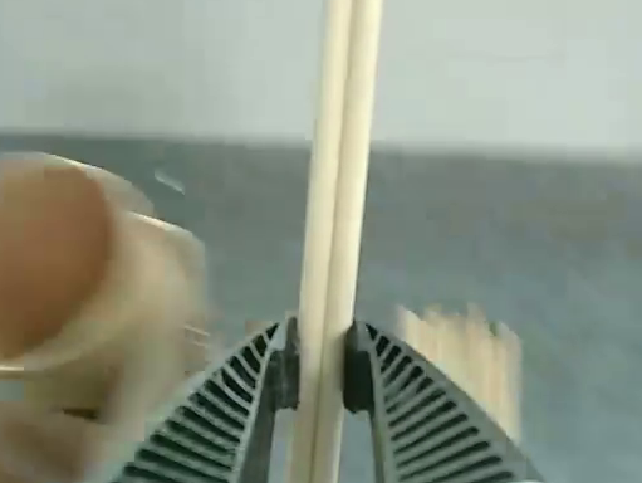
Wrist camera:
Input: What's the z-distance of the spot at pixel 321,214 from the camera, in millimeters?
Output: The depth is 126 millimeters.
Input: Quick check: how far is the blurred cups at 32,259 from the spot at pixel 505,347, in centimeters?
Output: They're about 27.4 centimeters apart.
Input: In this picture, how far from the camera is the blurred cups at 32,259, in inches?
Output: Looks like 8.2 inches.
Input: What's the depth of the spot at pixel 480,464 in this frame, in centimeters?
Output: Somewhere near 8.4 centimeters.
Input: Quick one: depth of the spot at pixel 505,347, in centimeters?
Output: It's about 35.9 centimeters away.
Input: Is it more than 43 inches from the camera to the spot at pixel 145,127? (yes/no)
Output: No
